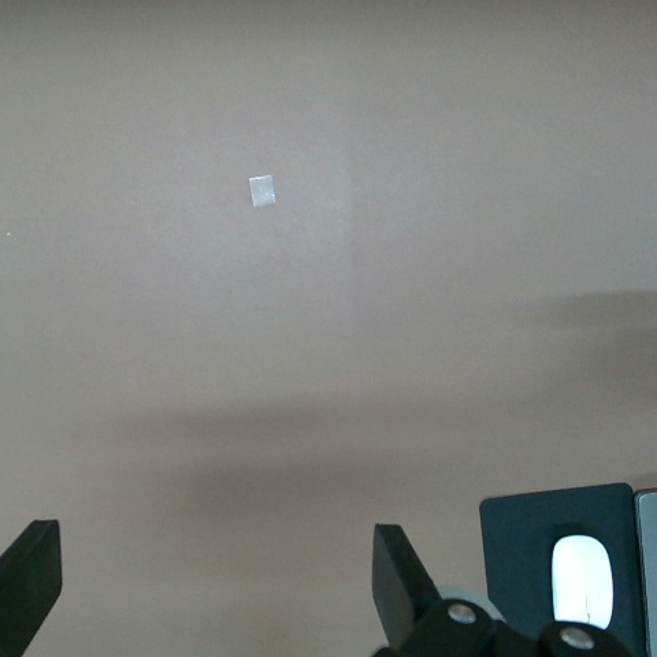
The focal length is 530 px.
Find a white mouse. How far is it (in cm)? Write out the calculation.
Location: (581, 560)
Endpoints: (552, 581), (612, 581)
Span in pixels = 612 − 552 = 60 px
Actual span ≈ 6.0 cm
Distance = focal length × actual span / span in pixels = 530 × 6.0 / 60 = 53.0 cm
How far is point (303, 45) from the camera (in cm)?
54.3
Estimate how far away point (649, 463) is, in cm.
56.2
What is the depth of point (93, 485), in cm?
59.8
